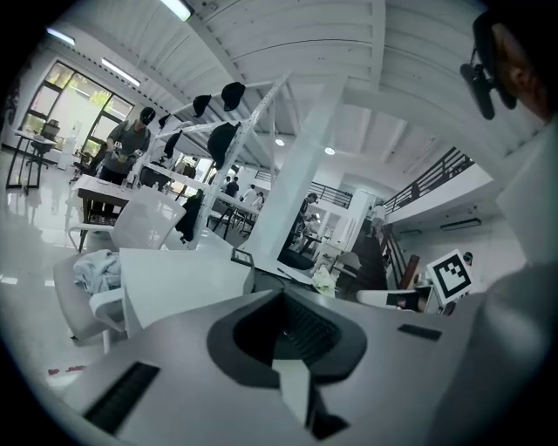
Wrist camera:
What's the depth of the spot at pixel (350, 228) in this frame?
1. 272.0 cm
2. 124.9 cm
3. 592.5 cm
1. 272.0 cm

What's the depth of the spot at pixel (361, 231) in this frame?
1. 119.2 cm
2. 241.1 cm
2. 241.1 cm

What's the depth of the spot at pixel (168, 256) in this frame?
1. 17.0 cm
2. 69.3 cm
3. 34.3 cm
3. 34.3 cm

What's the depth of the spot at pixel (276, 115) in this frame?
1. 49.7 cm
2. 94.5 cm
2. 94.5 cm

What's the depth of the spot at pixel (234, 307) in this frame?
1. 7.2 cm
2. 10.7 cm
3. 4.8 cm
1. 7.2 cm

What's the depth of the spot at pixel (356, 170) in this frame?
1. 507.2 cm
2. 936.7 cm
1. 507.2 cm

